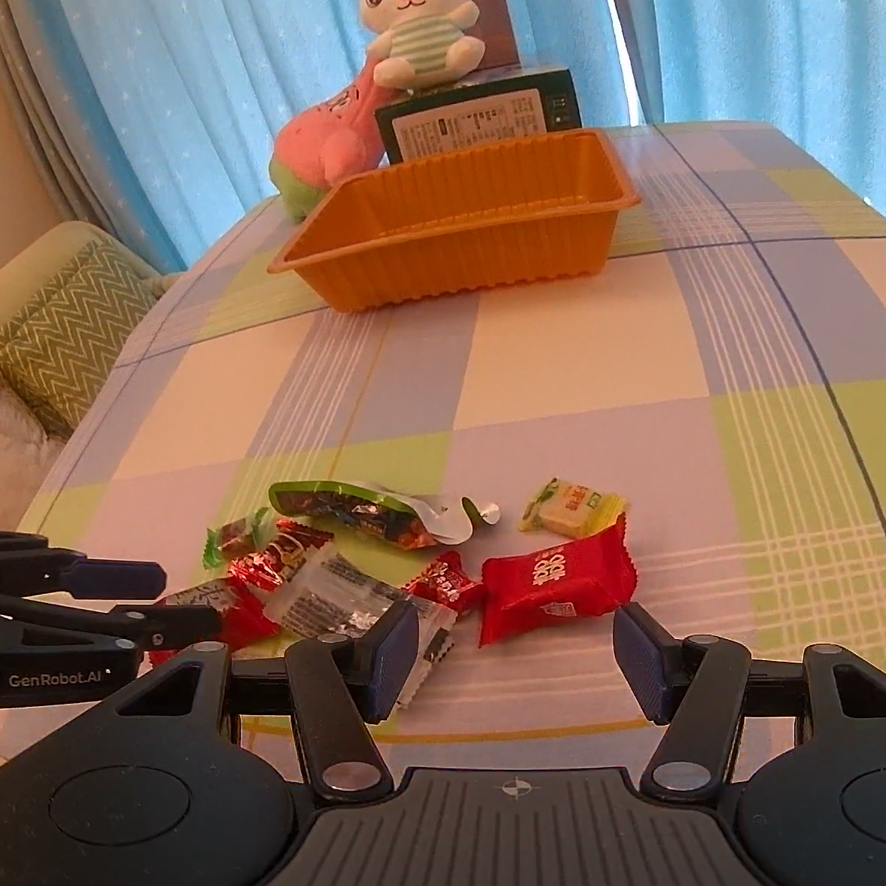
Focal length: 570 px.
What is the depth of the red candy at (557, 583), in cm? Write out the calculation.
Actual size ≈ 6.1 cm
Opposite edges: (484, 607), (630, 560)
Size in the image = sqrt((630 - 484)^2 + (607 - 560)^2) = 153 px
Depth = focal length * actual size / size in the image = 570 * 6.1 / 153 = 22.7 cm
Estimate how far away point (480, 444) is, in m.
0.309
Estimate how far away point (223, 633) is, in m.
0.237
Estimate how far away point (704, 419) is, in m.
0.288
